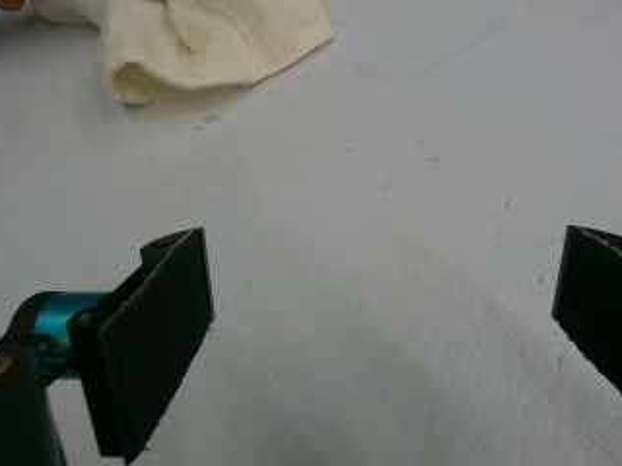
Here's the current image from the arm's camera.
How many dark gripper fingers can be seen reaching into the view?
Two dark gripper fingers are visible.
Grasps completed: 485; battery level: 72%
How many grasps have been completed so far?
So far, 485 grasps have been completed.
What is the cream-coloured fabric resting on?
A pale, marked surface.
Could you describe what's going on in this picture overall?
A gripper with two dark, rough-edged pads is held open over a pale surface dotted with small specks and scratches. A crumpled cream cloth lies near the top left, and most of the surface between the pads is empty.
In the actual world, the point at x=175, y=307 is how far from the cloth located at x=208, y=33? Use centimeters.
22.2 centimetres.
